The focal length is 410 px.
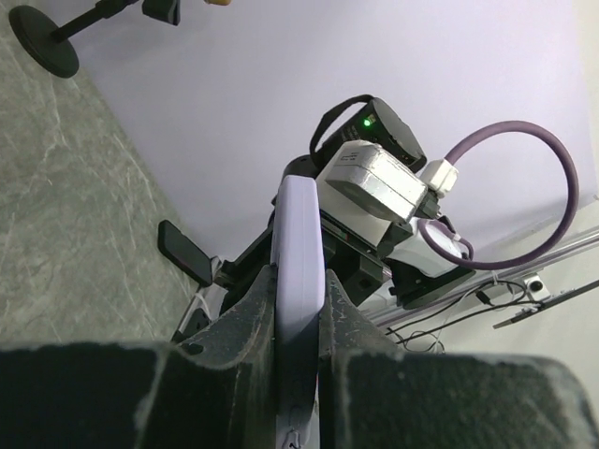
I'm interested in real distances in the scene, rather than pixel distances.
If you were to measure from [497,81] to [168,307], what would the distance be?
2.477ft

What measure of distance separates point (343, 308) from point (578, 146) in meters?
1.00

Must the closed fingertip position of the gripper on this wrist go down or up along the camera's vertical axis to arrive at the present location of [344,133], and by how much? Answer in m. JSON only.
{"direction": "up", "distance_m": 0.084}

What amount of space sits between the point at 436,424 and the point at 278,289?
0.275 feet

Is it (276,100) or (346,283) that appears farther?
(276,100)

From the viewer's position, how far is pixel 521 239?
950 millimetres

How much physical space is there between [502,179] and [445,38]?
0.34 m

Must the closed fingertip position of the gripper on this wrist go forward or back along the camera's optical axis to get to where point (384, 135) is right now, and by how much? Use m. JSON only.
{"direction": "forward", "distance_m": 0.120}

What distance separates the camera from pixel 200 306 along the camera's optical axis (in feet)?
2.45

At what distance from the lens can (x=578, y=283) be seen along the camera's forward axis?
1.07 m

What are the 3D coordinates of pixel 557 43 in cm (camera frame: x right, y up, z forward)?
(51.4, 36.1, 77.2)

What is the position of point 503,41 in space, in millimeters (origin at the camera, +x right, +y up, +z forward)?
(397, 356, 762)

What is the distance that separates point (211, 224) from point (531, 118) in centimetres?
71.9

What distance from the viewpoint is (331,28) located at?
0.73 meters

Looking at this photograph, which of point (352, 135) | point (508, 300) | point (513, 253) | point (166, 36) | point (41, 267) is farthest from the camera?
point (513, 253)

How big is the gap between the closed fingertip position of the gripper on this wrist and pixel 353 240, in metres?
0.11

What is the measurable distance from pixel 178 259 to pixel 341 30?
1.672ft

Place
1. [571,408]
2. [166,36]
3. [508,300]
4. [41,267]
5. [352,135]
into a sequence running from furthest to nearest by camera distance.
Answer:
[508,300]
[166,36]
[41,267]
[352,135]
[571,408]

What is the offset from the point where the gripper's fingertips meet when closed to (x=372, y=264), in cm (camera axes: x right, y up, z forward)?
(4.3, -0.6, 9.8)

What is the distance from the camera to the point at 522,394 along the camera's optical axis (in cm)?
3.1

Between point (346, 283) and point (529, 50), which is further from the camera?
point (529, 50)

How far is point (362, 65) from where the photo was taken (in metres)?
0.76

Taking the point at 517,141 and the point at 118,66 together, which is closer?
the point at 118,66

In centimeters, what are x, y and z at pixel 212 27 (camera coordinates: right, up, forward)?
(-15.5, 35.5, 73.6)

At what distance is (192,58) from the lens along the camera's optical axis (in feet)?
2.48

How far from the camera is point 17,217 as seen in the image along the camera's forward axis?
466 mm

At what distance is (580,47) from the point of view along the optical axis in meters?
0.78
